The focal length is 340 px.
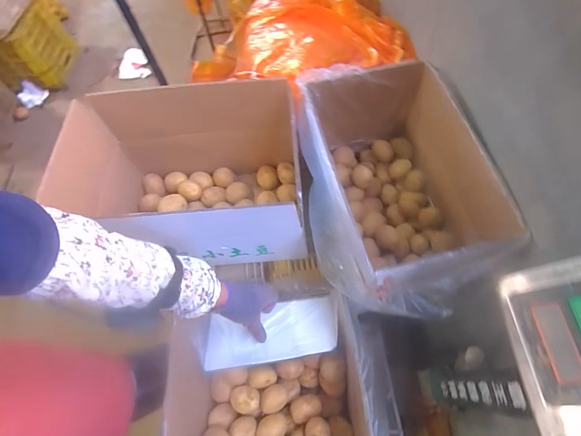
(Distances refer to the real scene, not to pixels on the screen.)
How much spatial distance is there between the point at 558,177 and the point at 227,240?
0.530 meters

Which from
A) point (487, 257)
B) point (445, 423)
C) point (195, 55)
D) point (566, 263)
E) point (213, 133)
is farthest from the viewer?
point (195, 55)

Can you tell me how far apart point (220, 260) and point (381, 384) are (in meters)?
0.461

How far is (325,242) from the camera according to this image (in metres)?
0.574

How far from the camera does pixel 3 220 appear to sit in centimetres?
26.3

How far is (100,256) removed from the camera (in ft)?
1.112

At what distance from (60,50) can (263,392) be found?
203.3 centimetres

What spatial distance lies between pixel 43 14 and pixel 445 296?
230.6 cm

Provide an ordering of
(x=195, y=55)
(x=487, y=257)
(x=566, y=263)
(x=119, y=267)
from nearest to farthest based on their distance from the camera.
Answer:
(x=566, y=263)
(x=119, y=267)
(x=487, y=257)
(x=195, y=55)

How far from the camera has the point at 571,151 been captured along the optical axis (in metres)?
0.399

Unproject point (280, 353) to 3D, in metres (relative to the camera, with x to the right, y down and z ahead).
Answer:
(-0.015, 0.241, 0.607)

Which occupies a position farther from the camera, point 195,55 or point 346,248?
point 195,55

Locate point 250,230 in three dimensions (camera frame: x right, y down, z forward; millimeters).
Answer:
(-70, 22, 625)

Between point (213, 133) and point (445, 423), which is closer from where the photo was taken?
point (213, 133)

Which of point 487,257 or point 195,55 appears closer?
point 487,257

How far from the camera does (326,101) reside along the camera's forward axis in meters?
0.673

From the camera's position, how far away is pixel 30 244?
0.910 feet

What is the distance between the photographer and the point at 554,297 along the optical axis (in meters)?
0.300

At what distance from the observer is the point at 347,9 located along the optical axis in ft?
2.964

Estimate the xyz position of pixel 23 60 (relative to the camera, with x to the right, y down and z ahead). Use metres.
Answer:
(-1.265, -0.750, 1.727)

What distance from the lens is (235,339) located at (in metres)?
0.636

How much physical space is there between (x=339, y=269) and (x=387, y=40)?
24.99 inches

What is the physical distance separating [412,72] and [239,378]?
0.667 meters
